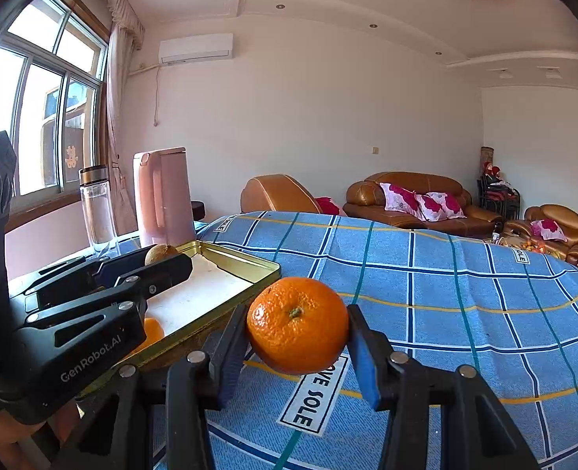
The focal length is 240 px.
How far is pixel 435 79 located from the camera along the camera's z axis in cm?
263.3

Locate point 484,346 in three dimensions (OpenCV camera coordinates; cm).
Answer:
(22.2, 12.3, 18.5)

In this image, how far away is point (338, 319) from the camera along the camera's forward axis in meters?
0.10

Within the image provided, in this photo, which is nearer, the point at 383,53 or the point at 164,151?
the point at 164,151

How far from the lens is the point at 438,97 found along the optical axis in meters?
2.72

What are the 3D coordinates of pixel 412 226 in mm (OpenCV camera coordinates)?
(1152, -86, 2046)

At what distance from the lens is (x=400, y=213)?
2186mm

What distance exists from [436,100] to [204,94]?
321.0 cm

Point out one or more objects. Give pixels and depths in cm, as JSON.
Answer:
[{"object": "tray", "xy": [249, 262], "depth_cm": 34.0}, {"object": "kiwi", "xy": [159, 252], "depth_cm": 14.4}]

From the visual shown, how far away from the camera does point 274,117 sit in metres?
2.39

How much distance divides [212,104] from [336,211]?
5.580 feet

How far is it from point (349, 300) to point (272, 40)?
9.568 feet

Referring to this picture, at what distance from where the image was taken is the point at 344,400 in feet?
0.53

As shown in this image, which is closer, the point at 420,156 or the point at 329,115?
the point at 329,115

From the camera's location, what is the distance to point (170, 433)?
38 millimetres

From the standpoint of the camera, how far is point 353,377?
0.19 m

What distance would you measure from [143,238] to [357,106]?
2843 millimetres

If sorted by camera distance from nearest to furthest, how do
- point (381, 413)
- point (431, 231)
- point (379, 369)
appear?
point (379, 369) < point (381, 413) < point (431, 231)
